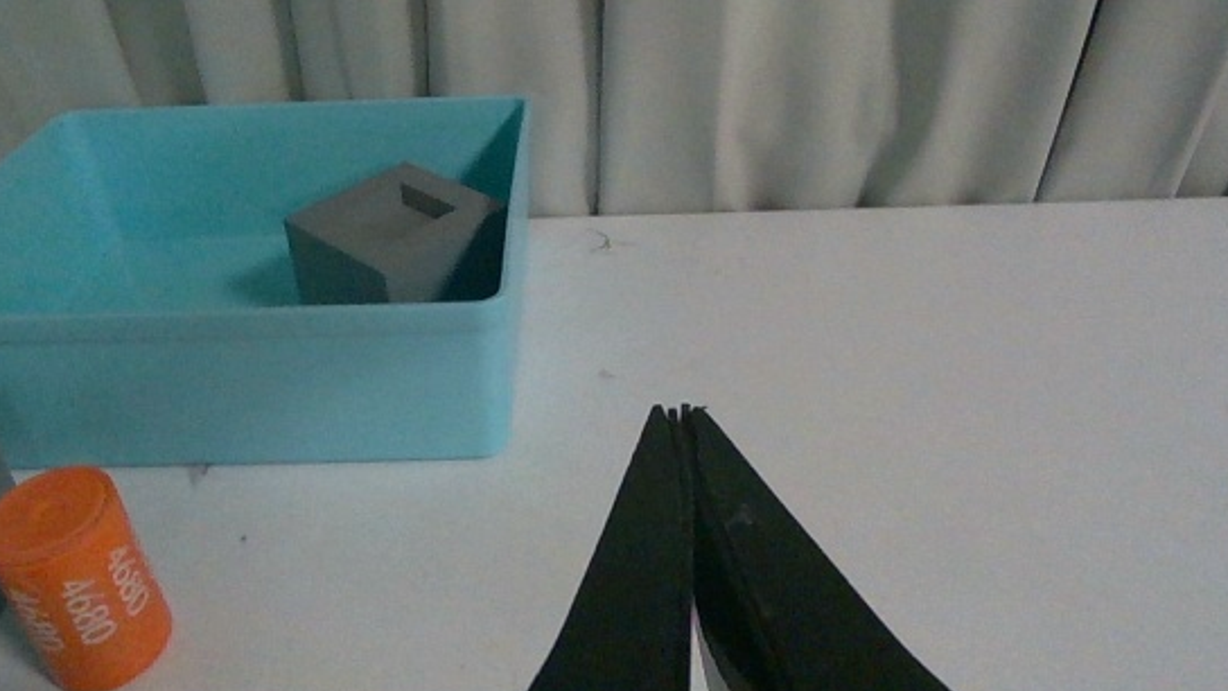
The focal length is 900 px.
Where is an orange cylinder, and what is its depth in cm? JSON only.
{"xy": [71, 583], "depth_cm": 31.9}
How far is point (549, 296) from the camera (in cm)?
57.2
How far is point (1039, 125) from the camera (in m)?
0.612
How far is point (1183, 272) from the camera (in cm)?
57.4
